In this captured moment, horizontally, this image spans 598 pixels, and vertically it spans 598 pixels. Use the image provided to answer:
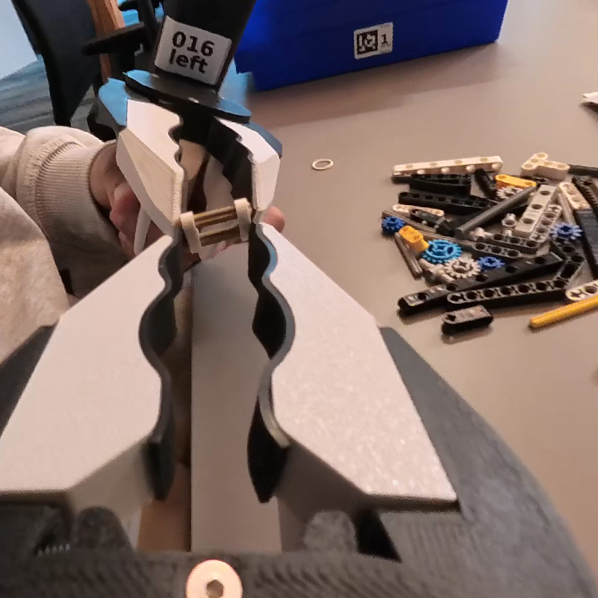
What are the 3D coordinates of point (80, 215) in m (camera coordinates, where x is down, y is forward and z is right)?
(-0.059, 0.298, -0.154)

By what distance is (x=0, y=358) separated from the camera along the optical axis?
21.5cm

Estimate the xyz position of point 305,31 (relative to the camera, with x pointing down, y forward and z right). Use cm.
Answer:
(-28.8, 48.6, 0.3)

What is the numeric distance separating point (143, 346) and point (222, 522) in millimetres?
130

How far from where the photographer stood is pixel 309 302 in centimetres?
10.3

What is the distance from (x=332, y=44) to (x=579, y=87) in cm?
23.2

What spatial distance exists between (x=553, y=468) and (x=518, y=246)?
12.5cm

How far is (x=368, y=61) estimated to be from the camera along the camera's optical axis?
523 millimetres

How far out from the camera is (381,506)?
68 mm

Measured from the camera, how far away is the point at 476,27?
0.513m

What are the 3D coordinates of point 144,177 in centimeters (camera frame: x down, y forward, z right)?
(-4.4, 15.7, -5.7)

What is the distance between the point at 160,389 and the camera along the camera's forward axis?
0.252ft

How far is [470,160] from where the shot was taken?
0.346 meters

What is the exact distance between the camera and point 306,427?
75 millimetres

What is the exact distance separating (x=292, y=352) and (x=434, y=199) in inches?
10.18

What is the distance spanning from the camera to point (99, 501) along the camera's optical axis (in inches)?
2.49
